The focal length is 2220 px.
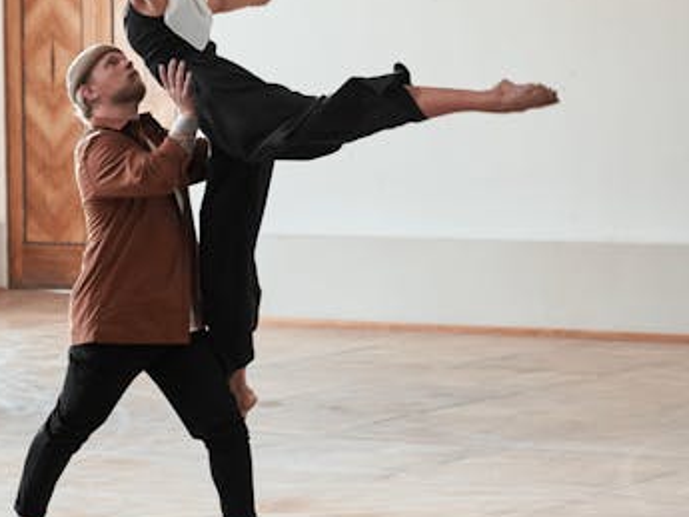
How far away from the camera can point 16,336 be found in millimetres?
10911

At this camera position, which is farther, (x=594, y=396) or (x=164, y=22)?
(x=594, y=396)

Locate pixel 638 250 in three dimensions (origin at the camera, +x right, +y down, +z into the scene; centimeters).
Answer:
(140, -4, 1076)

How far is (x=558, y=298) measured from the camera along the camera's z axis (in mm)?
10964

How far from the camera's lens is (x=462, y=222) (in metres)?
11.2

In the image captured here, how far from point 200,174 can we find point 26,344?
5.38m

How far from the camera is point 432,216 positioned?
11.3 m

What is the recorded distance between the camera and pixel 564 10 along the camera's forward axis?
10.9 metres

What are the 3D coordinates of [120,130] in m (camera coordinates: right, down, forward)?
(-0.53, -0.30, 5.25)

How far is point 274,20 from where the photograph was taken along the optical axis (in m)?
11.6

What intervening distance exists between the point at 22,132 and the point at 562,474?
680 cm

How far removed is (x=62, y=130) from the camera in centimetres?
1285

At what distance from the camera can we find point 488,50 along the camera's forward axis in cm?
1109

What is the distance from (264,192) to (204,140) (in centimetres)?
21

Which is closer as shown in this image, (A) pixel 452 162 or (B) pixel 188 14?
(B) pixel 188 14

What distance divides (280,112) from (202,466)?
211 centimetres

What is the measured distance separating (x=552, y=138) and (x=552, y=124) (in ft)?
0.23

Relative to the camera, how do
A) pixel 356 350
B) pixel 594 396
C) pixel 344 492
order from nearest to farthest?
pixel 344 492
pixel 594 396
pixel 356 350

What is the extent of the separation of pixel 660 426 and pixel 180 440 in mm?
1678

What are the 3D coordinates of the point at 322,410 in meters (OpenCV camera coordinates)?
(-0.08, 0.57, 8.33)

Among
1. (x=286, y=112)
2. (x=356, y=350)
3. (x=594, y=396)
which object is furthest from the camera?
(x=356, y=350)

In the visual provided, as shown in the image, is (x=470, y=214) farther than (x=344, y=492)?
Yes

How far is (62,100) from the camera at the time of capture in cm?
1282
